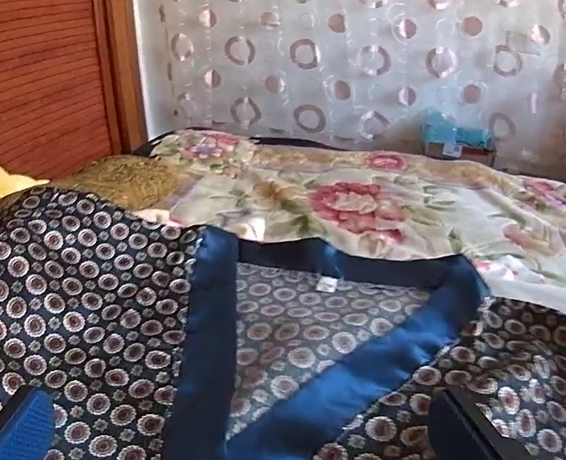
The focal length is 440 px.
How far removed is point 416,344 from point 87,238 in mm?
275

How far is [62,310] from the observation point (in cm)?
30.6

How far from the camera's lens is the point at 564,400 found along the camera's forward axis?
0.227m

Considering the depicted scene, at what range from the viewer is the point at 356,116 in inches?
82.75

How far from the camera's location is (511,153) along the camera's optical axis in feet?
6.309

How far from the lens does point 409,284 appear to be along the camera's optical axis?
34.9cm

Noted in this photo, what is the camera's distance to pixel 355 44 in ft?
6.426

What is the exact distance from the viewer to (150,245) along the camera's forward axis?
15.04 inches

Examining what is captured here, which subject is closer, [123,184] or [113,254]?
[113,254]

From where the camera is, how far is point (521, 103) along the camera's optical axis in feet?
5.955

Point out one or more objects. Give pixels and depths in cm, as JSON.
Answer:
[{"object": "floral bedspread", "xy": [388, 208], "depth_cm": 113.6}]

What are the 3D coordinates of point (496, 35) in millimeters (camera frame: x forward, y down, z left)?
(1738, -875, -963)

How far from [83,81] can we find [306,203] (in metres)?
0.751

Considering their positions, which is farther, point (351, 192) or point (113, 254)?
point (351, 192)

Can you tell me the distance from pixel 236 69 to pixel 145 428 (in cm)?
214.0

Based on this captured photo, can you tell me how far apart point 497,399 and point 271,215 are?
34.20 inches

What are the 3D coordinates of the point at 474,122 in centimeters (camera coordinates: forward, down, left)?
(193.6, -50.4, -88.7)

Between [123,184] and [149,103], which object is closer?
[123,184]
